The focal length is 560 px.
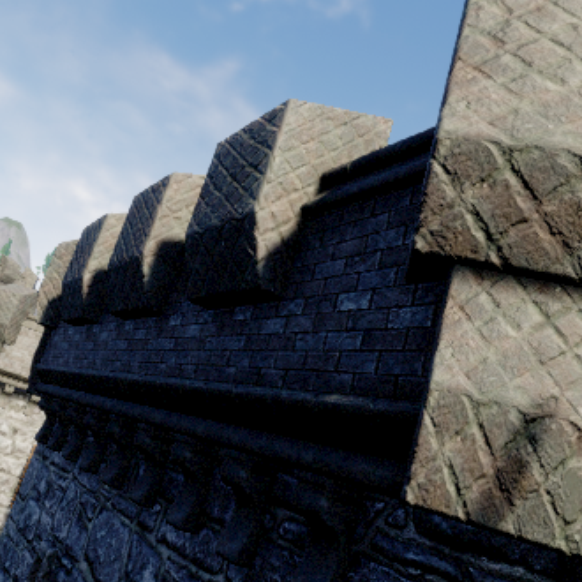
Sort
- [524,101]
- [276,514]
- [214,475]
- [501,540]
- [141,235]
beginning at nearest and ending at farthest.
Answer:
[524,101] → [501,540] → [276,514] → [214,475] → [141,235]

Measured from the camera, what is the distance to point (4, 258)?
44729mm

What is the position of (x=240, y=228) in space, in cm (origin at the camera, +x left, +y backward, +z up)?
(47, -497, 56)

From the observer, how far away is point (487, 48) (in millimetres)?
3390

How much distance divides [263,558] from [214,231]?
9.39 ft

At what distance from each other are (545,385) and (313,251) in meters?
2.24

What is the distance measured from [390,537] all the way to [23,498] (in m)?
8.61

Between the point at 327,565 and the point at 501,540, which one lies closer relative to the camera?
the point at 501,540

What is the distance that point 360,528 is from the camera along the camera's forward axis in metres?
3.92

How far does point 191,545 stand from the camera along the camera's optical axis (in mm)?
5329

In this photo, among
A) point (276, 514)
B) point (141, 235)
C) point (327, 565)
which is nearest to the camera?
point (327, 565)

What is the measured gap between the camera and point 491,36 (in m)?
3.42

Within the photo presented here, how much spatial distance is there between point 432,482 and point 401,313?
1087 millimetres

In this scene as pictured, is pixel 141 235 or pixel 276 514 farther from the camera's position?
pixel 141 235

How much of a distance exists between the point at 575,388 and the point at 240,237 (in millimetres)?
2863

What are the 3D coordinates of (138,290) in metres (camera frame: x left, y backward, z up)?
(1.93, -6.86, 0.02)

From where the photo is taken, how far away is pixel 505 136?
319cm

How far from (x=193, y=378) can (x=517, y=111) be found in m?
3.72

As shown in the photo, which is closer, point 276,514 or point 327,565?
point 327,565

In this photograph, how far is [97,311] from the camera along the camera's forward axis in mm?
8882

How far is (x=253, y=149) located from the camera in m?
5.33

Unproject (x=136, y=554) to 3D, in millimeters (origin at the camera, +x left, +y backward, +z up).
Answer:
(1710, -6037, -2873)

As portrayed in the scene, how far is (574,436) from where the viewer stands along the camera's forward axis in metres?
2.98
